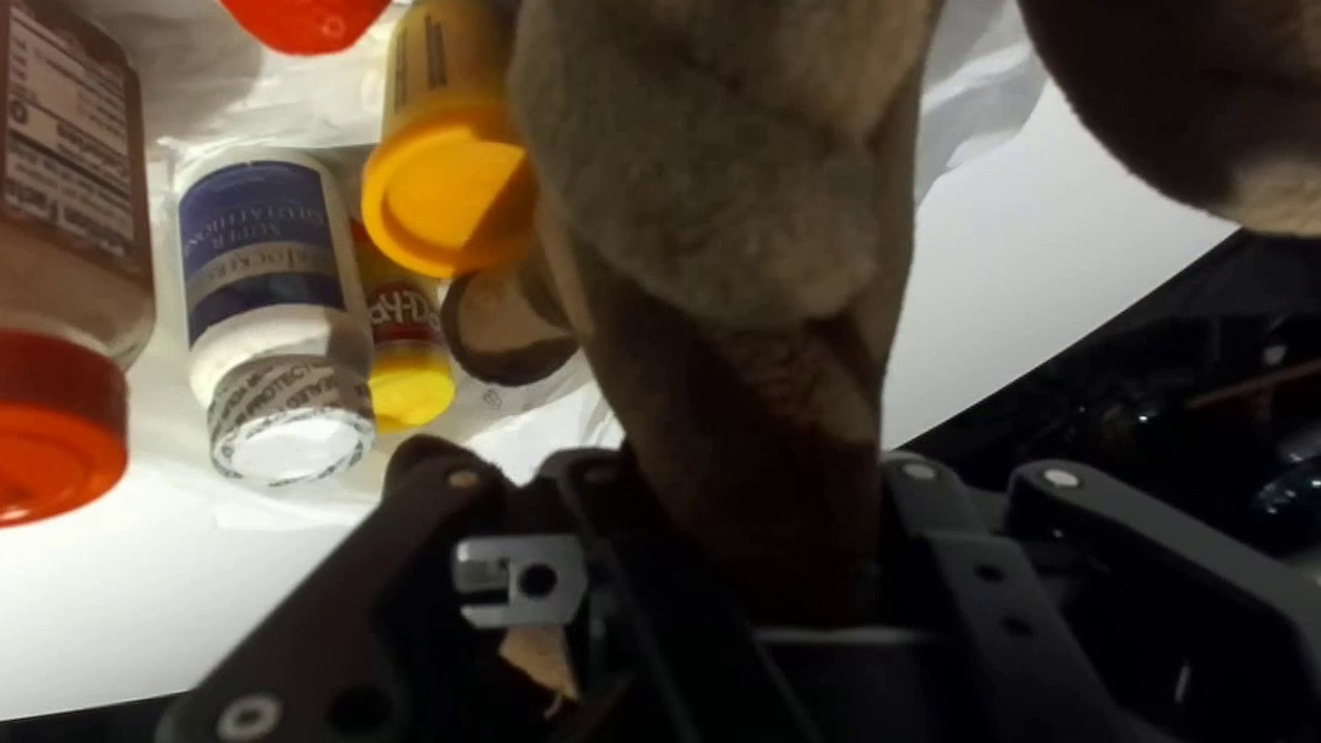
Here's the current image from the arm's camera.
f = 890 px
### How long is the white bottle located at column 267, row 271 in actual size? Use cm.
Estimated 9 centimetres.

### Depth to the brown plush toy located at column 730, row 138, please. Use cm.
Its depth is about 10 centimetres.

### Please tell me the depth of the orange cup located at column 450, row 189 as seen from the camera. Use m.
About 0.20 metres.

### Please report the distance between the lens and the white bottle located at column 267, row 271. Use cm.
Estimated at 22 centimetres.

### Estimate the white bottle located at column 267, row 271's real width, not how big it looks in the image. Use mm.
Close to 43 millimetres.

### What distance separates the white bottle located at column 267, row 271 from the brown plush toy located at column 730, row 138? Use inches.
Straight line: 6 inches.

